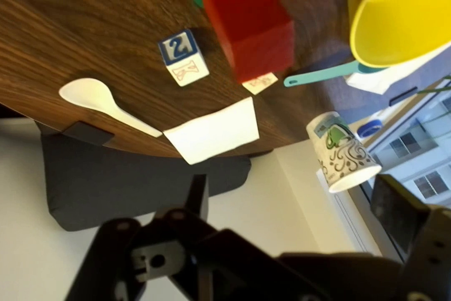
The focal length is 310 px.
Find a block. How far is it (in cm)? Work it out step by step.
Location: (184, 62)
Edges: (172, 35), (193, 81)
Size in the image = √((193 − 172)² + (81 − 35)²) = 51 px
Actual size ≈ 4.2 cm
Distance from the camera = focal length × actual size ÷ size in the image = 310 × 4.2 ÷ 51 = 25.5 cm
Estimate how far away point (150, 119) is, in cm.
36.1
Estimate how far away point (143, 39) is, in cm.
25.9
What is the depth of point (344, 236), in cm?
162.2
